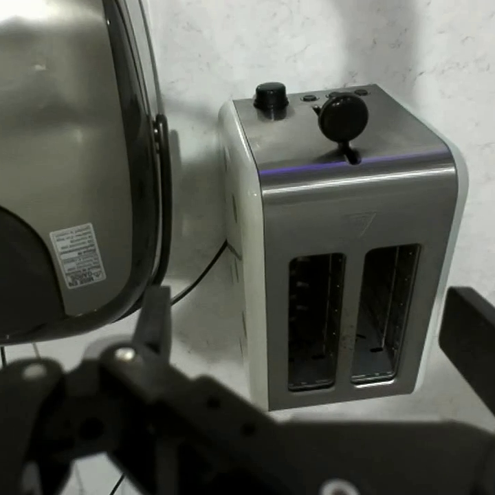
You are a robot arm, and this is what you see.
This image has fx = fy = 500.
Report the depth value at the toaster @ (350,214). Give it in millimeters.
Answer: 331 mm
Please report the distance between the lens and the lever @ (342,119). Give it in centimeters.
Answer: 32.7 cm
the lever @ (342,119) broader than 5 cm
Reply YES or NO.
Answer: NO
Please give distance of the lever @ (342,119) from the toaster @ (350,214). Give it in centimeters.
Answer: 6.2 cm
